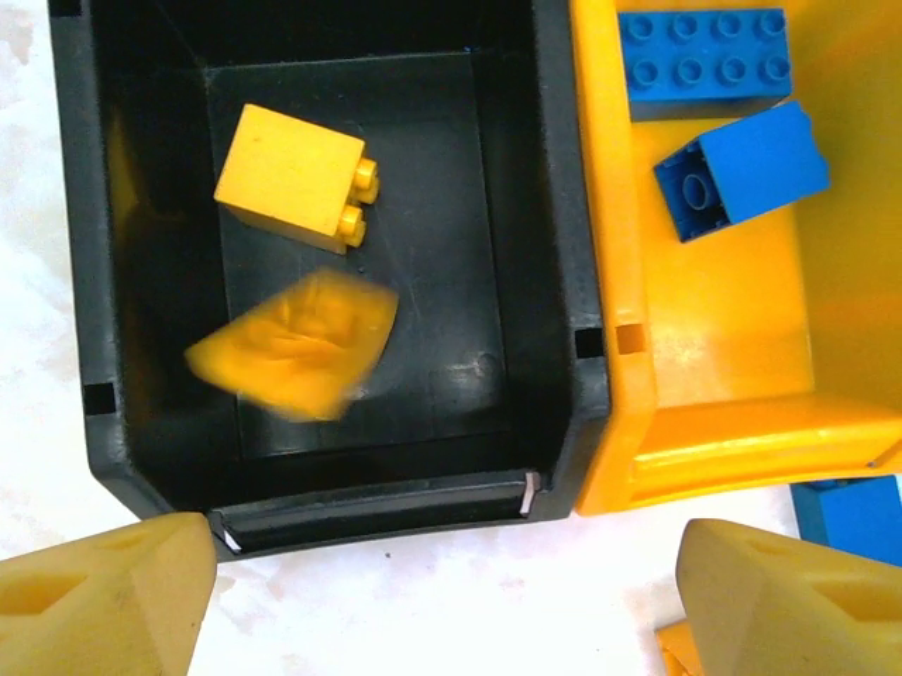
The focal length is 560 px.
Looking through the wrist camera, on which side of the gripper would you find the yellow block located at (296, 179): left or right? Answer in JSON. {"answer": "left"}
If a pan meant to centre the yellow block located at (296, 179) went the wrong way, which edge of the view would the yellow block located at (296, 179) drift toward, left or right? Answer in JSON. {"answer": "left"}
